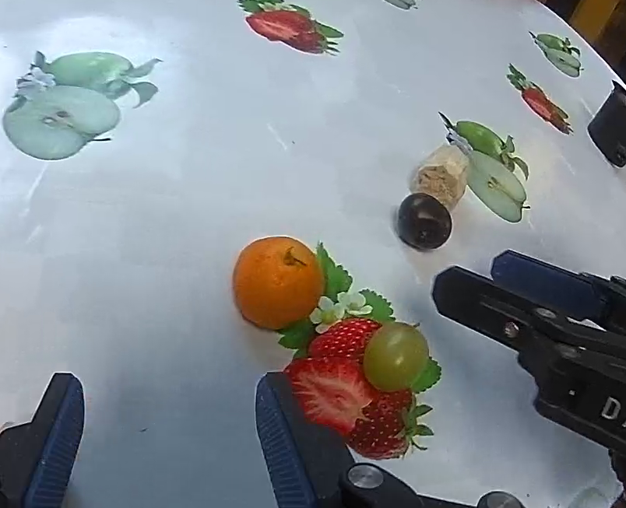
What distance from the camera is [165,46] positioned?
0.269 metres

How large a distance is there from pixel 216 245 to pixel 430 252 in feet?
0.367

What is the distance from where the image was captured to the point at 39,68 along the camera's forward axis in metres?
0.226

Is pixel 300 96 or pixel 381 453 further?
pixel 300 96

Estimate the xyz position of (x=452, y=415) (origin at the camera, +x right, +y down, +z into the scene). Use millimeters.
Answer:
(65, 69, 199)

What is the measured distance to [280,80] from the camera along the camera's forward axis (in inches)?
11.16

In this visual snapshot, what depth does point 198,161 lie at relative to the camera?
224 mm

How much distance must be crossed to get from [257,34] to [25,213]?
0.208 metres

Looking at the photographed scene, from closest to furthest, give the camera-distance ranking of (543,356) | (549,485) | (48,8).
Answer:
(543,356) → (549,485) → (48,8)

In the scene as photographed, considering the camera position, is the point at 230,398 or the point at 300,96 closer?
the point at 230,398

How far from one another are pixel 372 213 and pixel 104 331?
0.470ft

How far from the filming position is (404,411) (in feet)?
0.626

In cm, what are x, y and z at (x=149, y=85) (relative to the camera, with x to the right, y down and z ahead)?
(-8.6, -9.4, 24.3)

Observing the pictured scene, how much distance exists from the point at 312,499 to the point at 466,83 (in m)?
0.378

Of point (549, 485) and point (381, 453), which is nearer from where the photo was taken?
point (381, 453)

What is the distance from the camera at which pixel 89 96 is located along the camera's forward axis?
0.225 metres

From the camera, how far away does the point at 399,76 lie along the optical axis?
0.337m

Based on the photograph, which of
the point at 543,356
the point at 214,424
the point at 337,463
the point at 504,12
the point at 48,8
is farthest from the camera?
the point at 504,12

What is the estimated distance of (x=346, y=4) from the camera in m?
0.386

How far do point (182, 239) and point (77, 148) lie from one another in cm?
7.1

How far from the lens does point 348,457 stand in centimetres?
8.6

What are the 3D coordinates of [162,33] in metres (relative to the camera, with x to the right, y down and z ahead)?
(-0.090, -0.144, 0.277)

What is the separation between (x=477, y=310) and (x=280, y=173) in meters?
0.119
